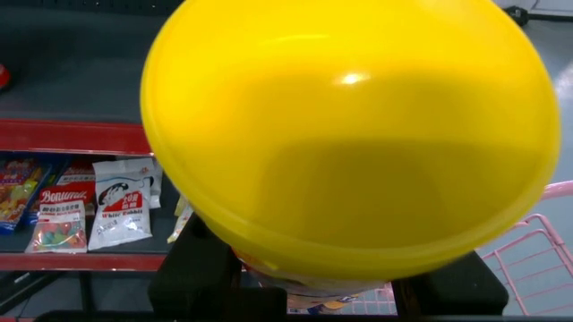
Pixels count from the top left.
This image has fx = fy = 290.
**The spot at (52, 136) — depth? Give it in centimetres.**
That's 35.2 centimetres.

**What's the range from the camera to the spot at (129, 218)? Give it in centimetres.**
68.8 centimetres.

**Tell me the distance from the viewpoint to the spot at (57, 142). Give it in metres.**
It's about 0.355 metres away.

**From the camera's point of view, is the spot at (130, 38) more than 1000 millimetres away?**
nope

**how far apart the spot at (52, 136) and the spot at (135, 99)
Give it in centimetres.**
They're about 10.3 centimetres apart.

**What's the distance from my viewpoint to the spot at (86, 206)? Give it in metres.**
It's roughly 0.697 metres from the lens.

